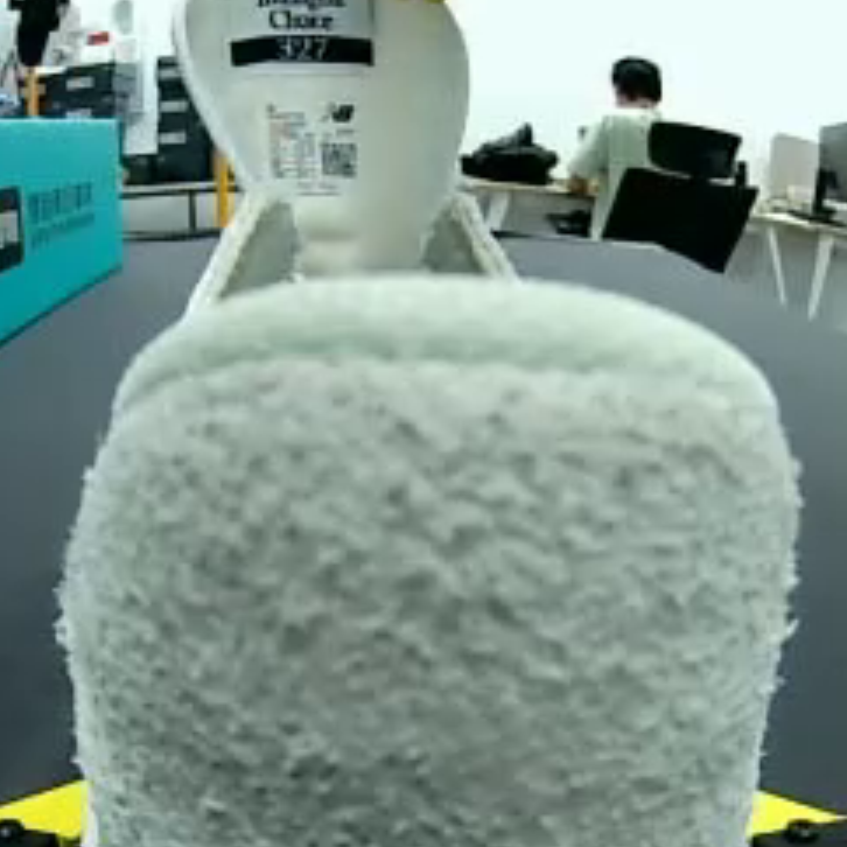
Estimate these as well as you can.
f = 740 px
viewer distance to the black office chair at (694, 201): 191.4 cm
